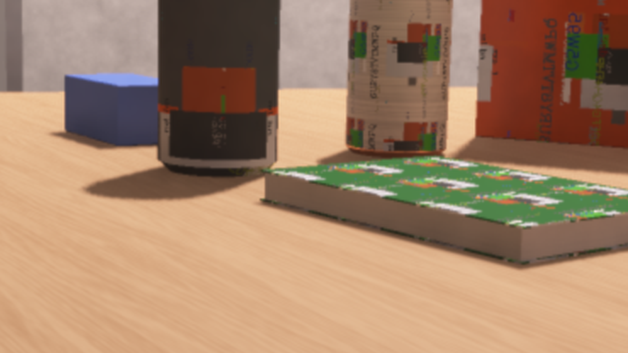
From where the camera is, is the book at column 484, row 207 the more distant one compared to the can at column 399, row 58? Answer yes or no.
no
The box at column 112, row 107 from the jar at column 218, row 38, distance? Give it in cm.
16.0 cm
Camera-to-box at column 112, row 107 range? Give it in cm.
83.3 cm
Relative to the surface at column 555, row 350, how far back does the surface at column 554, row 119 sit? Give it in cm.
53.9 cm
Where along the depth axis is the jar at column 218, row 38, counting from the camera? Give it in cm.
69.5 cm
